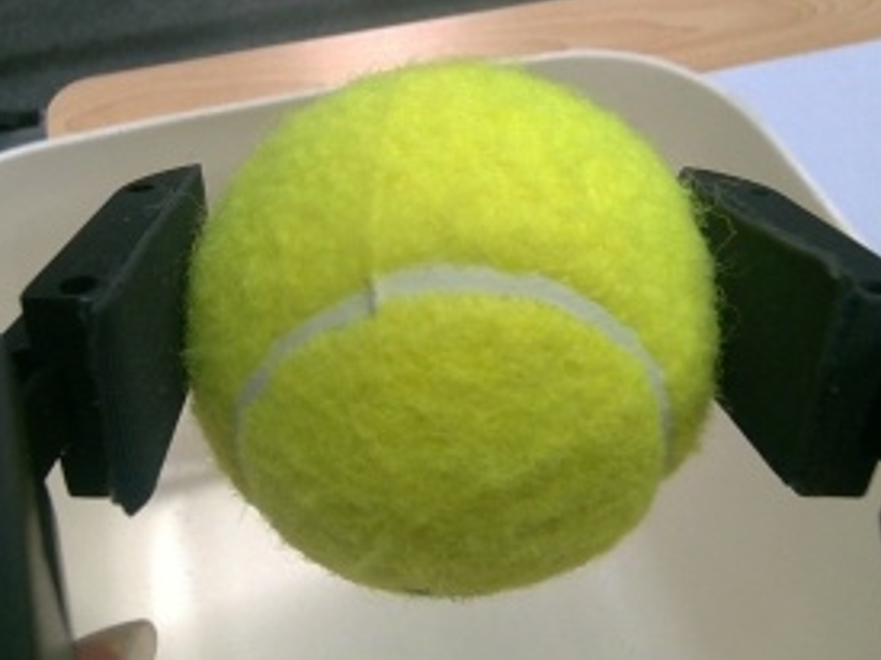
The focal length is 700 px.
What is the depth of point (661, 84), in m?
0.153
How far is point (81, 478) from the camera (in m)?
0.083
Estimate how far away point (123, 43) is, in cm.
135.6
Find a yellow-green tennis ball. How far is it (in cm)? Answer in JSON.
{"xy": [453, 315], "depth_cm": 7.2}
